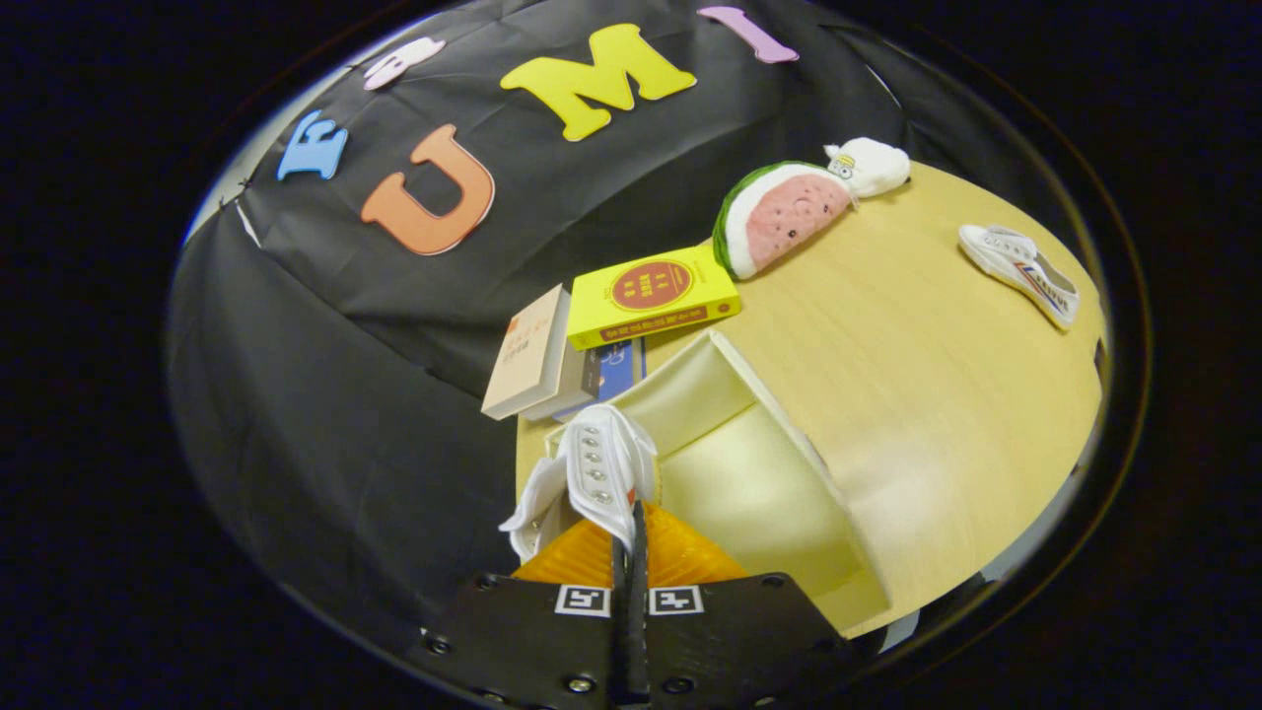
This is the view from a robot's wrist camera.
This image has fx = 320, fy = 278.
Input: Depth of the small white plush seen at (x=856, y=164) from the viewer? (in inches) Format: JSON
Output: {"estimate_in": 14.2}
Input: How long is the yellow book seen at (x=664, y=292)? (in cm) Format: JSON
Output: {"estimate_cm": 25.9}
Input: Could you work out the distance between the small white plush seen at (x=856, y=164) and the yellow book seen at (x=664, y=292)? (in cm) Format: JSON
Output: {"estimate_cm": 48.3}
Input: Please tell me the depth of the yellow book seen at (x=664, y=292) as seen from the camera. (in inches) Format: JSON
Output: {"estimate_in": 18.6}
